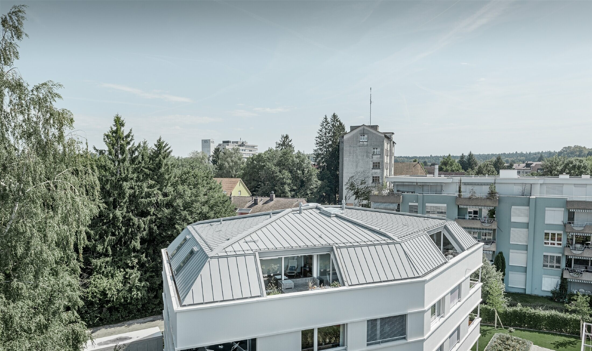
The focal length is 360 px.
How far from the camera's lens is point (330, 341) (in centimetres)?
1541

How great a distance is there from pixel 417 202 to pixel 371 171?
20280 mm

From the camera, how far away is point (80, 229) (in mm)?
17672

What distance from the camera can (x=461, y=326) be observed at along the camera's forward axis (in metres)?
22.4

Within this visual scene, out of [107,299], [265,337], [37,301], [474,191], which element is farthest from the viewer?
[474,191]

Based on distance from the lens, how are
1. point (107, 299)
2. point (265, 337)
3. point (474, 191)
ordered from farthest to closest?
point (474, 191) > point (107, 299) > point (265, 337)

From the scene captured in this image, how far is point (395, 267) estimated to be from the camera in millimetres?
16609

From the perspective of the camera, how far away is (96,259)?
2956cm

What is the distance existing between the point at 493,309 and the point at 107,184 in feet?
111

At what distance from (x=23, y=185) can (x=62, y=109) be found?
3978 mm

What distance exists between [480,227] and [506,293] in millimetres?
6839

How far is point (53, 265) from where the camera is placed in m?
17.8

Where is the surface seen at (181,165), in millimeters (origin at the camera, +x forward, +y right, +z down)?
(60156, -18923, -1601)

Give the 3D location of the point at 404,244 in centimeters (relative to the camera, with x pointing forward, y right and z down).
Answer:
(1750, 521, 334)

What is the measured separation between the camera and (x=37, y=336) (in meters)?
16.7

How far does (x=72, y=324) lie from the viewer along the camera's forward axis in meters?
19.4

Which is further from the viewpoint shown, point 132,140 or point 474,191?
point 474,191

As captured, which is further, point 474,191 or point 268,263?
point 474,191

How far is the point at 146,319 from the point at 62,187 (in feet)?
60.0

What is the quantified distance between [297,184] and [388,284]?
56151 millimetres

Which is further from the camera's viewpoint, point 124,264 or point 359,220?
point 124,264

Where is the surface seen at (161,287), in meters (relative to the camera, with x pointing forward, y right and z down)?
(31.98, -11.86, 9.88)

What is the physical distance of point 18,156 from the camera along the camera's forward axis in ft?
53.2
